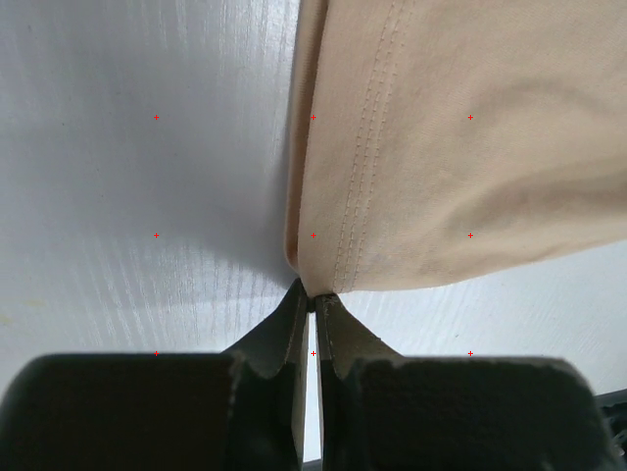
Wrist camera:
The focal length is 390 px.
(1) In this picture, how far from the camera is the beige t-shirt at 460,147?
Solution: The camera is 133 mm from the beige t-shirt at 460,147.
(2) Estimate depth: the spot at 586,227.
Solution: Depth: 168 mm.
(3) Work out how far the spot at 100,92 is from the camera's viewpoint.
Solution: Around 93 mm.
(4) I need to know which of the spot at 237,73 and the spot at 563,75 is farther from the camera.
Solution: Looks like the spot at 563,75.
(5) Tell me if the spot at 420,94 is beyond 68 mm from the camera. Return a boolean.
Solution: True
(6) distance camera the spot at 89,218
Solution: 111 mm, roughly.
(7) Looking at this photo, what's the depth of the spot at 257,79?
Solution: It's about 102 mm away.
